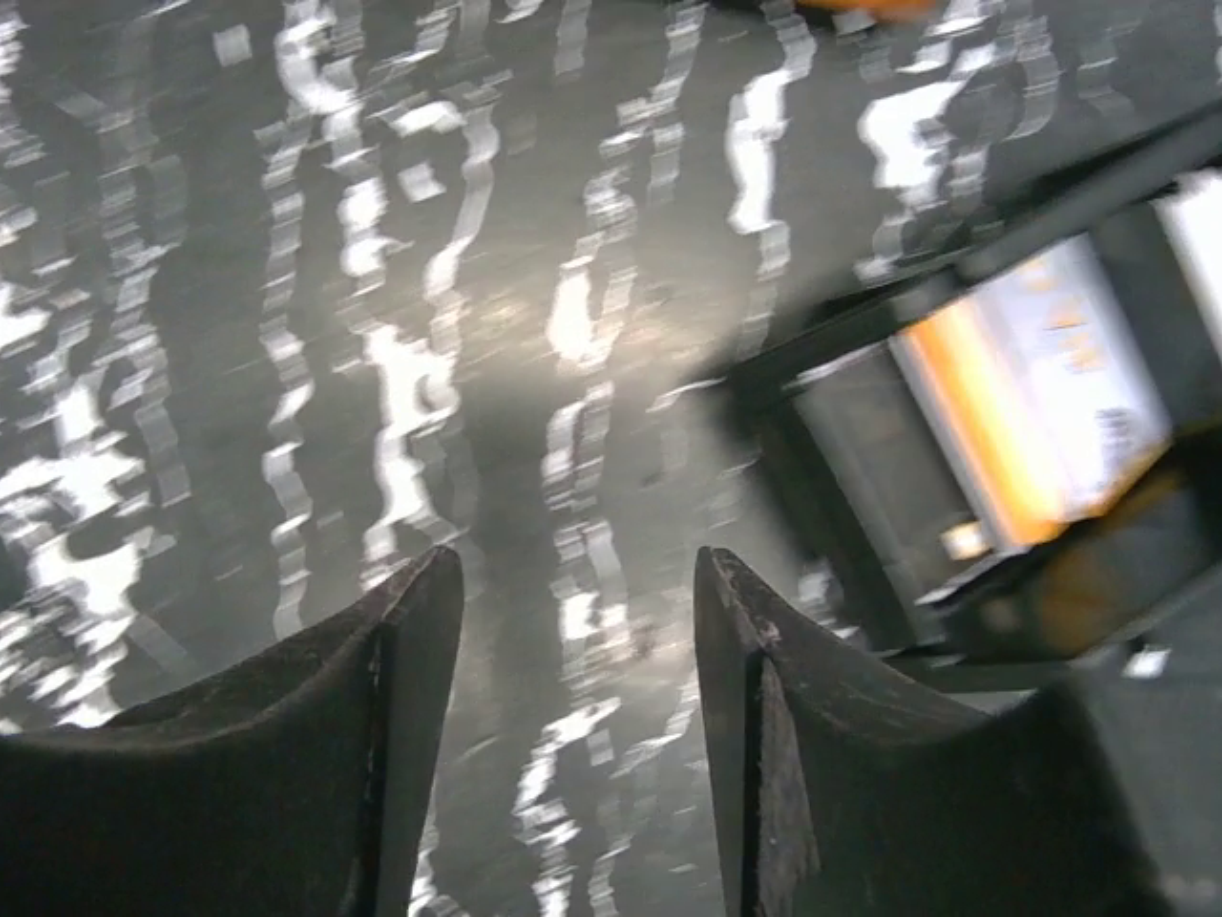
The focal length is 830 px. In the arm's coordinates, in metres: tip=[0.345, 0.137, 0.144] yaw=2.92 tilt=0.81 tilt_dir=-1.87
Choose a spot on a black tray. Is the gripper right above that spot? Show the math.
Black tray: at (846, 459)
Where the gripper would land: (557, 494)
Gap right in the picture ~ 0.088 m
Gap up in the picture ~ 0.013 m
Picture right, in the arm's axes = (cos(yaw), sin(yaw)) = (cos(2.92), sin(2.92)) = (-0.976, 0.220)
Picture up, in the arm's axes = (-sin(yaw), cos(yaw)) = (-0.220, -0.976)
Move = gap right * picture right + gap up * picture up = 0.088 * (-0.976, 0.220) + 0.013 * (-0.220, -0.976) = (-0.089, 0.007) m
Goal = tip + move = (0.345, 0.137) + (-0.089, 0.007) = (0.256, 0.144) m
Distance to move = sqrt((-0.089)**2 + 0.007**2) = 0.089 m
Lined up (within 0.02 m)? 0.089 >= 0.02, so no
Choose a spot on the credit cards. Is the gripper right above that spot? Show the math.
Credit cards: at (1047, 390)
Where the gripper would land: (557, 494)
Gap right in the picture ~ 0.163 m
Gap up in the picture ~ 0.035 m
Picture right, in the arm's axes = (cos(yaw), sin(yaw)) = (cos(2.92), sin(2.92)) = (-0.976, 0.220)
Picture up, in the arm's axes = (-sin(yaw), cos(yaw)) = (-0.220, -0.976)
Move = gap right * picture right + gap up * picture up = 0.163 * (-0.976, 0.220) + 0.035 * (-0.220, -0.976) = (-0.167, 0.002) m
Goal = tip + move = (0.345, 0.137) + (-0.167, 0.002) = (0.178, 0.139) m
Distance to move = sqrt((-0.167)**2 + 0.002**2) = 0.167 m
Lined up (within 0.02 m)? 0.167 >= 0.02, so no
